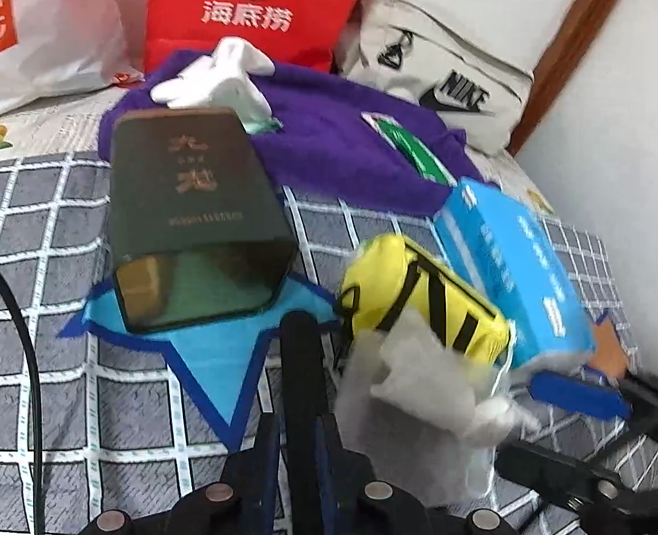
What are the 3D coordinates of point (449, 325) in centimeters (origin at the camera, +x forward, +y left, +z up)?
(19.7, -7.1, -3.2)

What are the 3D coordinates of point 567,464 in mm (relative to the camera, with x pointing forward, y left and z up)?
(89, -88, -63)

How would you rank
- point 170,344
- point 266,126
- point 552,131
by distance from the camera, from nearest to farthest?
point 170,344 → point 266,126 → point 552,131

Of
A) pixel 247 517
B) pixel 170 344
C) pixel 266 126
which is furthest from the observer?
pixel 266 126

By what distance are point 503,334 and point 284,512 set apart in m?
0.16

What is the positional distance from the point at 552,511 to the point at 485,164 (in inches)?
18.42

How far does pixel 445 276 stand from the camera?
20.4 centimetres

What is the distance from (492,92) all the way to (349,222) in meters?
0.39

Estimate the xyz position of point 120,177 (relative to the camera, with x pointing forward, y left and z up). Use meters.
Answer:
(0.140, 0.094, 0.046)

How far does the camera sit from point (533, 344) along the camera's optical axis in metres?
0.19

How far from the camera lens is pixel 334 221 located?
0.26 metres

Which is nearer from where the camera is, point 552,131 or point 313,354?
point 313,354

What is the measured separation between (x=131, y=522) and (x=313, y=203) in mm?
233

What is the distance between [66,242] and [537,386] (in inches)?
10.90

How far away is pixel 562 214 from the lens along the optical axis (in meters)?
0.64

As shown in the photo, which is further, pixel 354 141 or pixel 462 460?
pixel 354 141

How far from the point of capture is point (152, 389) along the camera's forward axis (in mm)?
141

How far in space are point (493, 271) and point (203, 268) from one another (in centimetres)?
19.1

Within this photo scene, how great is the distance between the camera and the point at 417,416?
0.15 meters

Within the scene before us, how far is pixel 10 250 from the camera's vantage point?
0.489ft

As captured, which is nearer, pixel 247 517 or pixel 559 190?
pixel 247 517

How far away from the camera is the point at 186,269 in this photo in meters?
0.14

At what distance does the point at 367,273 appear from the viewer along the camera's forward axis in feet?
0.61
